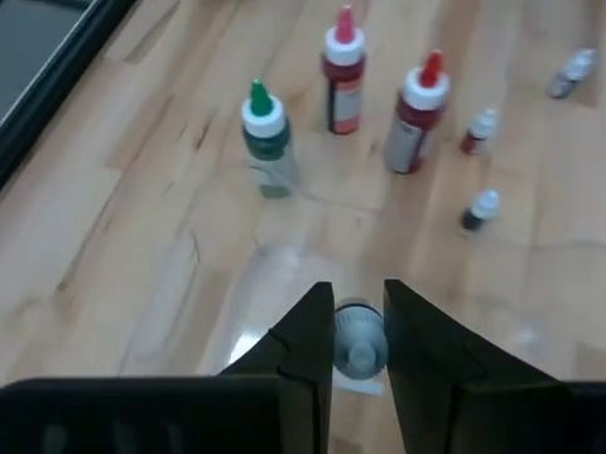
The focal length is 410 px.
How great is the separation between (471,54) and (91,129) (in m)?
0.379

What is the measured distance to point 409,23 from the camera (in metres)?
0.428

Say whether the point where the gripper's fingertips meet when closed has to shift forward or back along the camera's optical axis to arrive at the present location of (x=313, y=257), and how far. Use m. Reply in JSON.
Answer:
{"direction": "forward", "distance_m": 0.222}

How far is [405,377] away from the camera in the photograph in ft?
0.265

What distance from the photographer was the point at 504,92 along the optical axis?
387 mm

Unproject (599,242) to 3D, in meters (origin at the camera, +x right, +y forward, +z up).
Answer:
(0.245, 0.323, -0.013)

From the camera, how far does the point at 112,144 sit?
0.384 meters

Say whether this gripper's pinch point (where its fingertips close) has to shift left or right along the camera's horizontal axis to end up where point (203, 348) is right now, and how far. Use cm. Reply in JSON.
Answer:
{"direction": "left", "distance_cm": 9.0}

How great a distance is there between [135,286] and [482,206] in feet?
0.907

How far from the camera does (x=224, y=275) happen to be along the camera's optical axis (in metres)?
0.329

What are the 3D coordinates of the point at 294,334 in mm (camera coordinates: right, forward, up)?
(-1, 74, -20)

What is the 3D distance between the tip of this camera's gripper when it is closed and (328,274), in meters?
0.217

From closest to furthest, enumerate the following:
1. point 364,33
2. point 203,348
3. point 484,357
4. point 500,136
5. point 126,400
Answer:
point 126,400
point 484,357
point 203,348
point 500,136
point 364,33

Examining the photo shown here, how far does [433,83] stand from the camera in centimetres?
27.0

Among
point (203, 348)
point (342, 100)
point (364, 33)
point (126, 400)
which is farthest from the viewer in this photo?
point (364, 33)

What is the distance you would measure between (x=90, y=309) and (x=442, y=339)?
1.051ft

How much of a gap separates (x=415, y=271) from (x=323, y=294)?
243mm

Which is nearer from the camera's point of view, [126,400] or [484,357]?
[126,400]

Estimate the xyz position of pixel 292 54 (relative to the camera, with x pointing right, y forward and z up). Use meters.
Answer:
(-0.010, 0.418, 0.175)

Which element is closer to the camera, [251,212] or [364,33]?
[251,212]

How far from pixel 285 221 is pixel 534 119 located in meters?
0.253

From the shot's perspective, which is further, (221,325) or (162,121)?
(162,121)

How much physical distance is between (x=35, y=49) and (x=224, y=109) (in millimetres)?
209

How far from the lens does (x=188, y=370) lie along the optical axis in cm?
30.2

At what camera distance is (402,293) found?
9.5cm

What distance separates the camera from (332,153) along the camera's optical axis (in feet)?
1.212

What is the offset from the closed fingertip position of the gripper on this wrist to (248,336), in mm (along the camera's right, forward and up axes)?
(-57, 200, -62)
